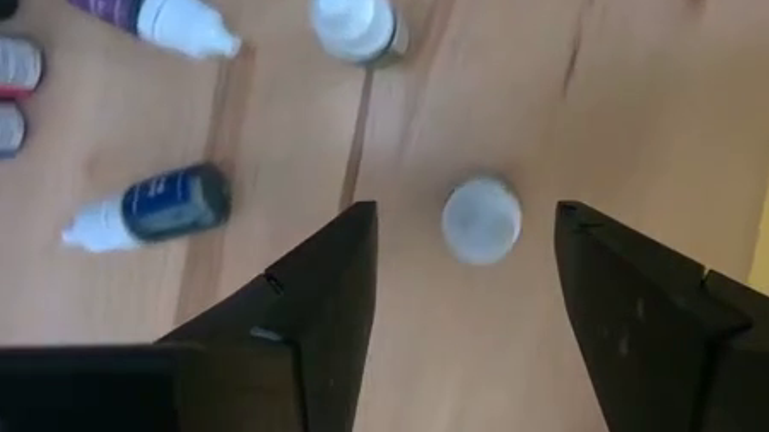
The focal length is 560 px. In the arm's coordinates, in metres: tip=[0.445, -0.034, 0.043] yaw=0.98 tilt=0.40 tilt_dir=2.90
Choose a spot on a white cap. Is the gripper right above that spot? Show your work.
White cap: pixel (482, 214)
Where the gripper would land: (478, 223)
Error right in the picture ~ 0.000 m
Error up in the picture ~ 0.001 m
Picture right, in the arm's axes = (cos(yaw), sin(yaw)) = (cos(0.98), sin(0.98)) = (0.557, 0.830)
Picture up, in the arm's axes = (-sin(yaw), cos(yaw)) = (-0.830, 0.557)
Move = error right * picture right + error up * picture up = 0.000 * (0.557, 0.830) + 0.001 * (-0.830, 0.557) = (-0.001, 0.001) m
Target = tip + move = (0.445, -0.034) + (-0.001, 0.001) = (0.444, -0.033) m
Length of the move = sqrt((-0.001)**2 + 0.001**2) = 0.001 m
Lined up (within 0.02 m)? 0.001 < 0.02, so yes
